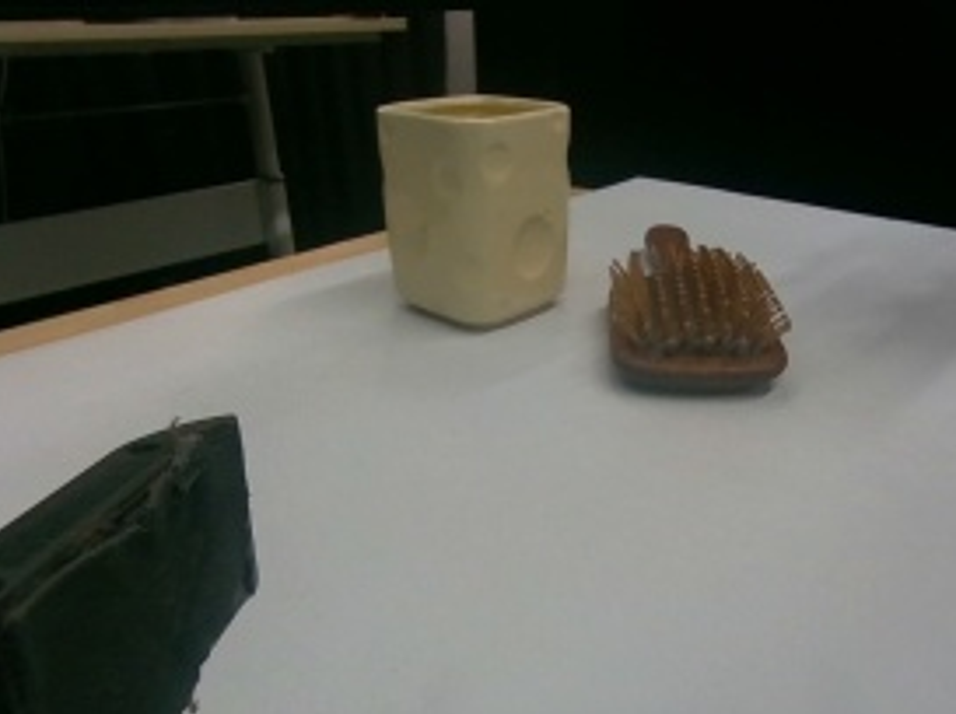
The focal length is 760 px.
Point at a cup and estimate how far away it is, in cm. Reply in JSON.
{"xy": [474, 148], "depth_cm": 36.3}
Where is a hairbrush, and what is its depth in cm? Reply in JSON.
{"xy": [698, 323], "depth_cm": 34.9}
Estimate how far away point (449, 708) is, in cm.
19.3
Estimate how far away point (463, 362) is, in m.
0.381
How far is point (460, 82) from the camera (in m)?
1.465
